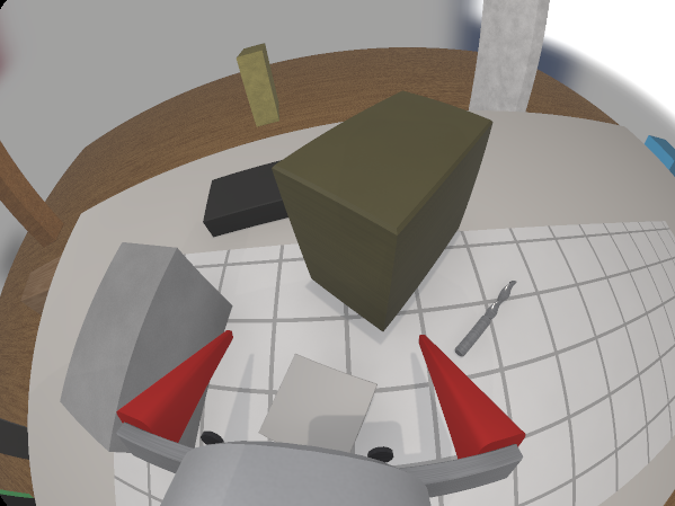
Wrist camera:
> What's the camera's distance to the block at (318, 407)?
9.1 cm
> Find the real distance, not the image one, between the point at (214, 304) and the box at (243, 201).
8.7 cm
> Is the point at (470, 273) farther from the camera than the box at (243, 201), or is it the other way around?
the box at (243, 201)
> What's the distance to the point at (343, 100) from the camera position?
201.6 cm
> Estimate the distance between the camera and the point at (214, 304).
14.6 cm
> Looking at this photo, what's the depth of the point at (506, 14)?
60.1 cm
> How far from the camera would you say the point at (497, 121) is?
28.2 cm
> Report the point-to-point distance between the block at (318, 407) and the point at (163, 188).
30.0 cm
